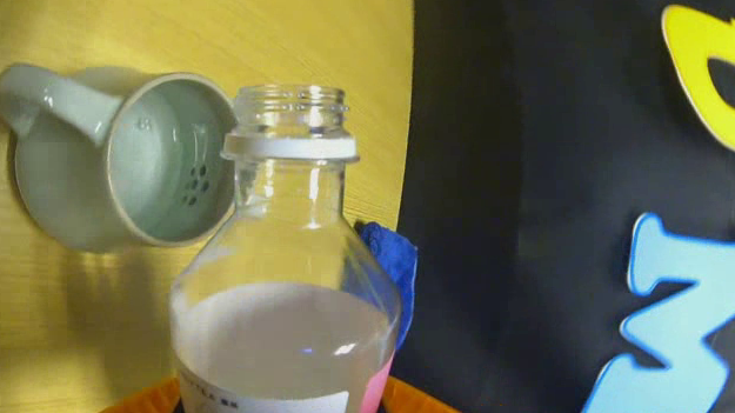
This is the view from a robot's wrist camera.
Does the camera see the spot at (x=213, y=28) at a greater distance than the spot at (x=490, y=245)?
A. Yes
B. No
B. No
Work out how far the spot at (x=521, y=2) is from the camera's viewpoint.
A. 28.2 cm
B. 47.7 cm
B. 47.7 cm
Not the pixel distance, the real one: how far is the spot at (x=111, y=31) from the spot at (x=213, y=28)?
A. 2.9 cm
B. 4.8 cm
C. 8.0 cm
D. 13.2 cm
C. 8.0 cm
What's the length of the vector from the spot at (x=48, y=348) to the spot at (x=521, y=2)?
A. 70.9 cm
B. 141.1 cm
A. 70.9 cm
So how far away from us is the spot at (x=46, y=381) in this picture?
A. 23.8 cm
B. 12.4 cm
B. 12.4 cm
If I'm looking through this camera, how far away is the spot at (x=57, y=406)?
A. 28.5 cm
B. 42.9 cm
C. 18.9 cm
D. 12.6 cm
D. 12.6 cm
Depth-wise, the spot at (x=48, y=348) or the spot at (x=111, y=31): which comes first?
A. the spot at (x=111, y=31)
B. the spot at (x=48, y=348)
B. the spot at (x=48, y=348)
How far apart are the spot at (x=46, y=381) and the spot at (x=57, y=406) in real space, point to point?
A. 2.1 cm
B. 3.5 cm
A. 2.1 cm
